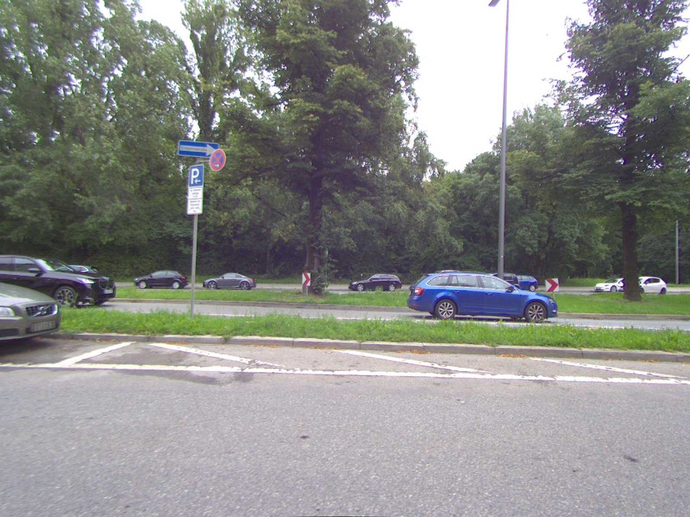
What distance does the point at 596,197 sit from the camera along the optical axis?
2189 centimetres

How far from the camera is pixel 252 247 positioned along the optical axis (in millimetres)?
46272

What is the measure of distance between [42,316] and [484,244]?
46742mm

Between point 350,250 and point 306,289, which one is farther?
point 350,250

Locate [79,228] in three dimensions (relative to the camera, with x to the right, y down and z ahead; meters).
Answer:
(-24.27, -2.63, 38.55)

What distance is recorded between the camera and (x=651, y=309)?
16.1 meters

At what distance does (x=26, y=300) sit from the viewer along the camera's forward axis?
21.9ft

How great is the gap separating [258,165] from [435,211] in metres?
24.6

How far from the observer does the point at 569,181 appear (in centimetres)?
2107

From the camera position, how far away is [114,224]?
38.5 metres

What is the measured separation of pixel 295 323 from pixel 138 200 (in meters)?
38.1

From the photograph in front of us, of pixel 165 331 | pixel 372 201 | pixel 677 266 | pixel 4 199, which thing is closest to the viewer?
pixel 165 331

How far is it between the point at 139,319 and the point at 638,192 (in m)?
22.0

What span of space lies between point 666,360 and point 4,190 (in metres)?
44.0

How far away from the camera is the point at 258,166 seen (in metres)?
19.1

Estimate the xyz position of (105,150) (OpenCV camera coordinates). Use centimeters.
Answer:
(-1934, -839, 3423)

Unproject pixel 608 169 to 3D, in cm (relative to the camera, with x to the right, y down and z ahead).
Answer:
(1403, -457, 2275)

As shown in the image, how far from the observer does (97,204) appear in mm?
36813

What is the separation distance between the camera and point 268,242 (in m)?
41.9

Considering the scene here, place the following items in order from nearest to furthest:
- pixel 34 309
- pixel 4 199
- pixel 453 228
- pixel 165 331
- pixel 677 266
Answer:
pixel 34 309, pixel 165 331, pixel 4 199, pixel 453 228, pixel 677 266

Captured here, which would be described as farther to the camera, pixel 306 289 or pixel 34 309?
pixel 306 289

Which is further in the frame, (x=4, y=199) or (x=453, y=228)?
(x=453, y=228)

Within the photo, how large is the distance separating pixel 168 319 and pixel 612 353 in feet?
25.6
